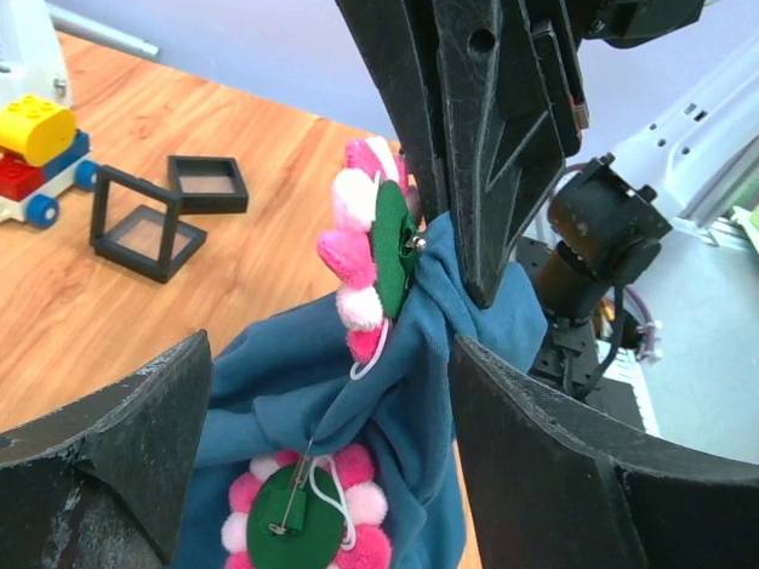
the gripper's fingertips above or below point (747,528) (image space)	above
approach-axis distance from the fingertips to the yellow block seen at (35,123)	0.27 metres
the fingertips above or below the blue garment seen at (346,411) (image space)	above
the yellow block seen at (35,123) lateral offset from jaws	left 0.23 metres
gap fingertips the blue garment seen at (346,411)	0.02 metres
